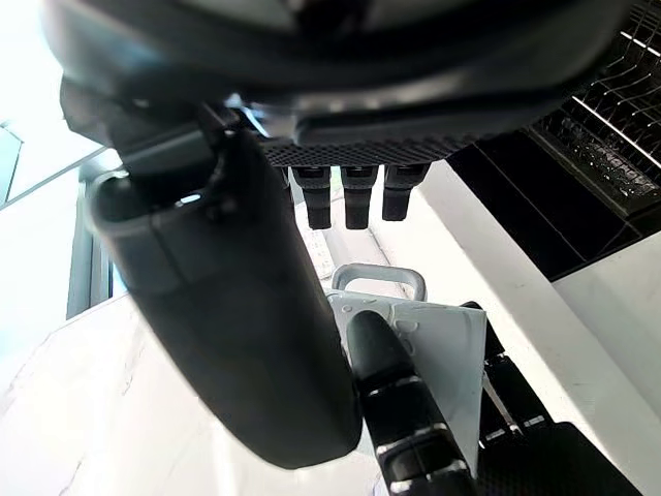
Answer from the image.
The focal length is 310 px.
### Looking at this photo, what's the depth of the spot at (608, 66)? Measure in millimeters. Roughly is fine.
383 mm

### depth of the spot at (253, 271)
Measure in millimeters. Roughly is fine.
51 mm

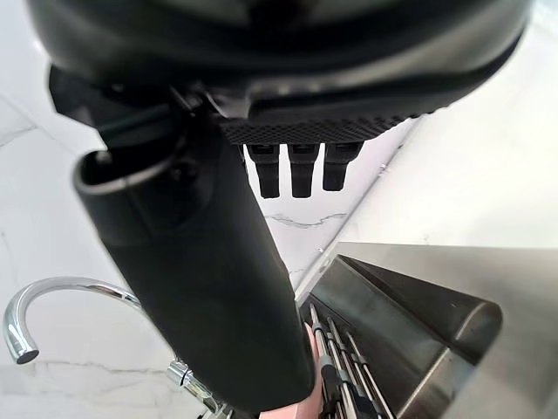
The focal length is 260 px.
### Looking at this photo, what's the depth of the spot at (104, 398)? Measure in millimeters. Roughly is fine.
531 mm

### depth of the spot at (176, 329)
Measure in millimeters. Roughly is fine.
63 mm

